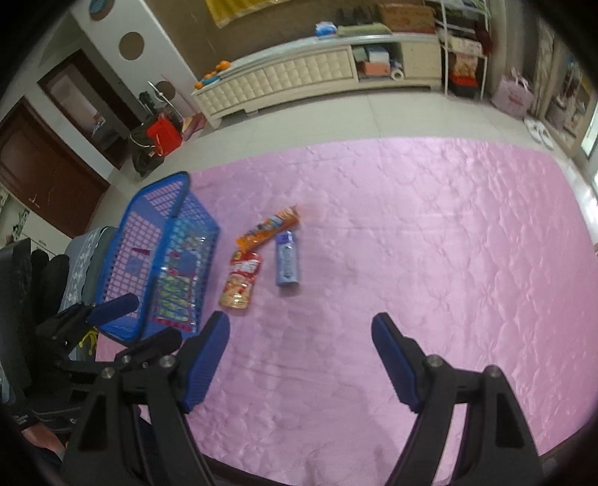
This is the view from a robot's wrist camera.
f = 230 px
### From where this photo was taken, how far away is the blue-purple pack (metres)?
0.311 m

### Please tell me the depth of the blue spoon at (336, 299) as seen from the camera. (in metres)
blue spoon not visible

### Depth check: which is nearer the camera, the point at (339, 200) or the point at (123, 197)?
the point at (339, 200)

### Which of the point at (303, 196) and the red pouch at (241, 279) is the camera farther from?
the point at (303, 196)

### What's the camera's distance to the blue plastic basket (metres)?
0.354 m

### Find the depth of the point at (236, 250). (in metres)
0.365 m

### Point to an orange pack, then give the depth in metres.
(269, 226), 0.338 m

